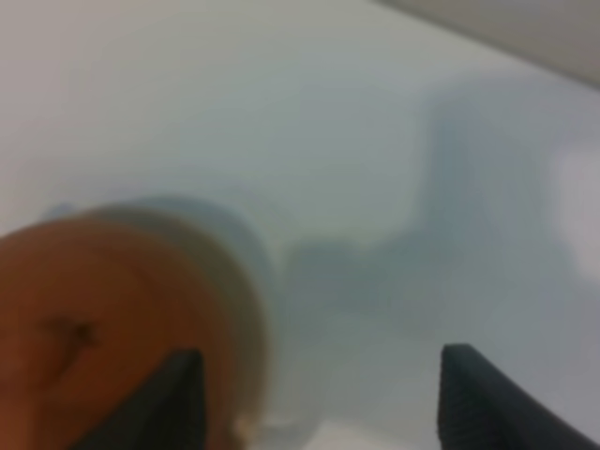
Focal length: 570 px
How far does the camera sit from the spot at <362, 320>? I'd estimate 0.215 meters.
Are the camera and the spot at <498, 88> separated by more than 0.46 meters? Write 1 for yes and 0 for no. 0
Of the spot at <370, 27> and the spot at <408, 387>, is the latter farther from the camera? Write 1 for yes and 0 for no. 0
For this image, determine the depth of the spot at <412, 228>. Its depth is about 0.226 meters.
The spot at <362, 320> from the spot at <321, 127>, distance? Estimated: 0.080 meters.
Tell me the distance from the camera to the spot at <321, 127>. Estimated at 0.234 meters.
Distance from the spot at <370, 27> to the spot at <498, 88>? Around 0.060 meters.
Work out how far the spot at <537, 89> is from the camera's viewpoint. Approximately 0.245 meters.
